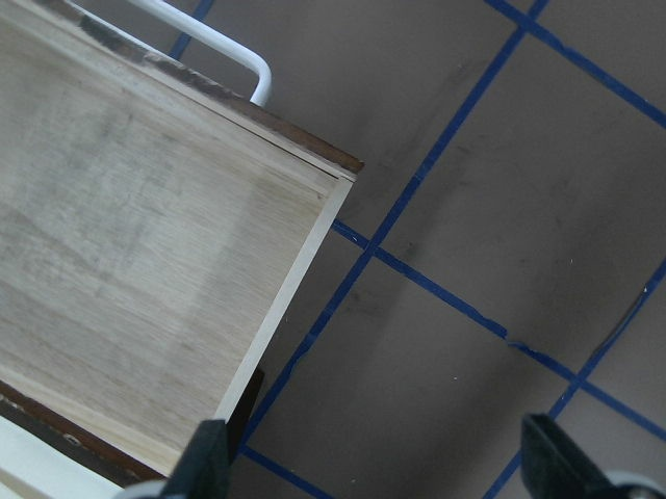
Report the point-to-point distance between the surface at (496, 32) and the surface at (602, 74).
100 mm.
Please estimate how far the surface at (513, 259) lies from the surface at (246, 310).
254 mm.
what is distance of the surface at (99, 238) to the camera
326 mm.
